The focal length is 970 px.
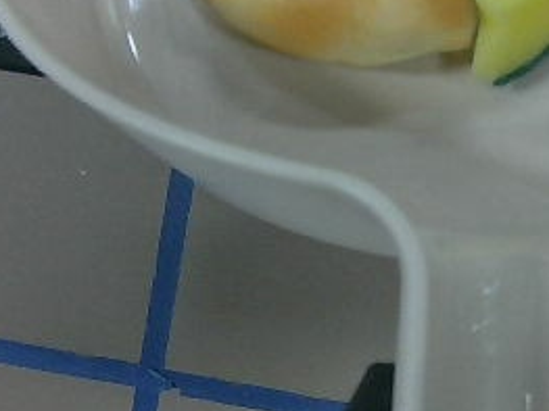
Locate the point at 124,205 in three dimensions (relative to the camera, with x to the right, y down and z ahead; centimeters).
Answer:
(-6.0, 0.0, 40.5)

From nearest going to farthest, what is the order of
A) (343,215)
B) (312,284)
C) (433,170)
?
1. (343,215)
2. (433,170)
3. (312,284)

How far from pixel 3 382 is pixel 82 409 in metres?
0.034

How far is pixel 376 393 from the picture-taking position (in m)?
0.137

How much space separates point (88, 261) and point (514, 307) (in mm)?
293

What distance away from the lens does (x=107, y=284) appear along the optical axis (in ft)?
1.336

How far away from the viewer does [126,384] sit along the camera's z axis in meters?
0.407

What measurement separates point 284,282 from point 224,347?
0.119 feet

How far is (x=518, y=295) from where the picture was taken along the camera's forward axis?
13.7 centimetres

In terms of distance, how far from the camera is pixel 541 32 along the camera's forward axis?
212 millimetres

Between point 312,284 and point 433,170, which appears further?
point 312,284

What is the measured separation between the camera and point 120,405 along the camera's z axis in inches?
16.05

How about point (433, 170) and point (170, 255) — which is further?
point (170, 255)

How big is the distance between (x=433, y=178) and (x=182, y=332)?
22.0 cm

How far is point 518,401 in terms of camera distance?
13.1 centimetres

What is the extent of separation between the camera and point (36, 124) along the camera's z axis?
41.0cm

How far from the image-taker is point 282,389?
0.397 metres

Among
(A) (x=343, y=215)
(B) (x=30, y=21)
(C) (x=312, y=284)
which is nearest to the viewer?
(A) (x=343, y=215)

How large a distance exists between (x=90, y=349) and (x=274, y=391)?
77 mm

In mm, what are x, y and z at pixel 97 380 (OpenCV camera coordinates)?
(-72, 72, 409)

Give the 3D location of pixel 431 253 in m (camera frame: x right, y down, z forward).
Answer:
(0.023, 0.007, 0.140)

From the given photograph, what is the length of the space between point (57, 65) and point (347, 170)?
0.069 meters
